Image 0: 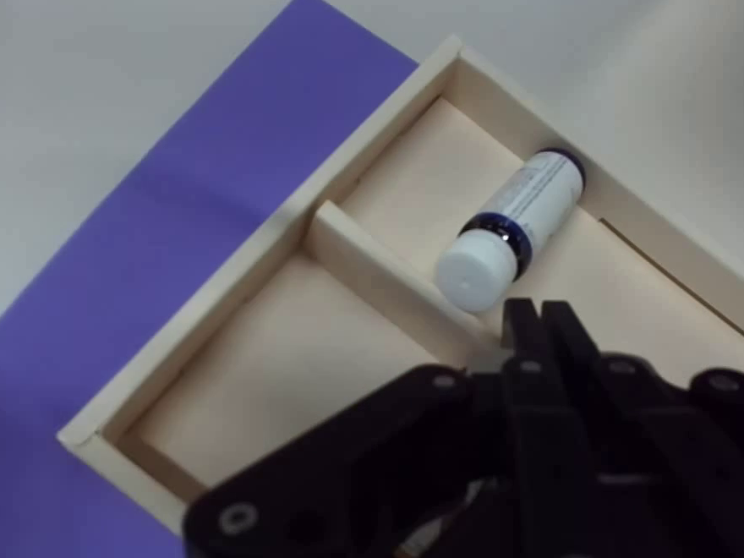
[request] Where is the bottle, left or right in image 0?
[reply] right
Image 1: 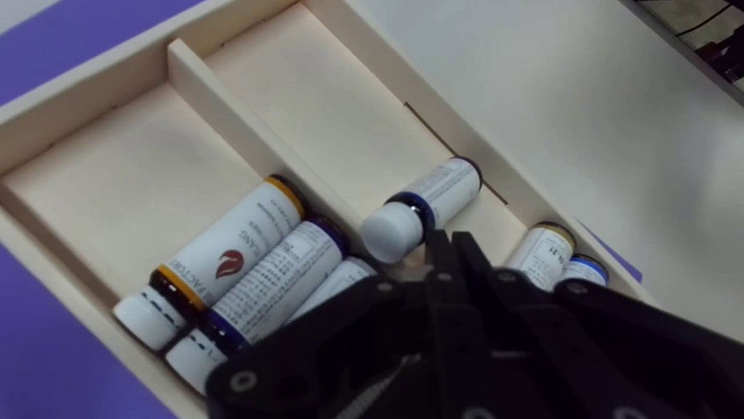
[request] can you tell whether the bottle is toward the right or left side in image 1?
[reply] left
